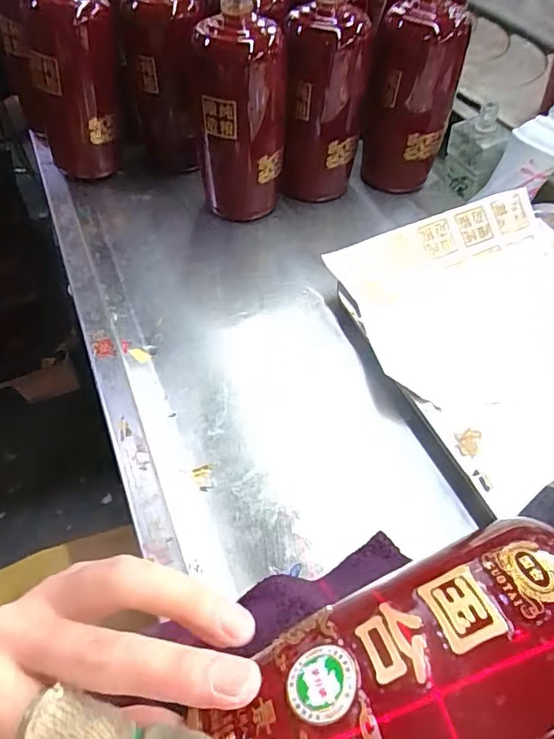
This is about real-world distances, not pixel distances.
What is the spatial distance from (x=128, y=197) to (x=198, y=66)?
15.9 centimetres

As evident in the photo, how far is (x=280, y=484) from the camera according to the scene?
357 mm

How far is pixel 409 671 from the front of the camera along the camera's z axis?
17.6 cm

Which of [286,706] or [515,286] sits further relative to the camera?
[515,286]

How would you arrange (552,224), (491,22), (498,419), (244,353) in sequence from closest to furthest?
(498,419), (244,353), (552,224), (491,22)

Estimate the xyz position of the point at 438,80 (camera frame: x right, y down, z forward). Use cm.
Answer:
(15.9, -28.5, 51.5)

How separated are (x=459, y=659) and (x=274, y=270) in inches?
14.54

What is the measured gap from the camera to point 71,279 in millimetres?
469

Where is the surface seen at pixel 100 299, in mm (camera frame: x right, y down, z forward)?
(-155, -62, 458)

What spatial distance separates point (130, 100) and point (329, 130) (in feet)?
0.734

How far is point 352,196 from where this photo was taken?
1.919 feet

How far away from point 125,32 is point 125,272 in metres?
0.224

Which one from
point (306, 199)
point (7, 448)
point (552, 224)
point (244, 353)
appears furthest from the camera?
point (7, 448)

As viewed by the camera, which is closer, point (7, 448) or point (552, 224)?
point (552, 224)

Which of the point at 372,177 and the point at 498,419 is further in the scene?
the point at 372,177

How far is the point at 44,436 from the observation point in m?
1.224

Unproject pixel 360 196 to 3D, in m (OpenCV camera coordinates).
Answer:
(0.093, -0.194, 0.587)

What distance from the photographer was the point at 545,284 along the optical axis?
1.530 feet

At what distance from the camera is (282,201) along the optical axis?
56.7 centimetres

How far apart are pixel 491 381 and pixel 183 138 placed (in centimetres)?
44.9

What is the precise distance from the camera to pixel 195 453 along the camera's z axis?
0.368 metres

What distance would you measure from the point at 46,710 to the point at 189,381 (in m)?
0.258

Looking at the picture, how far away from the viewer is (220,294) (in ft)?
1.540
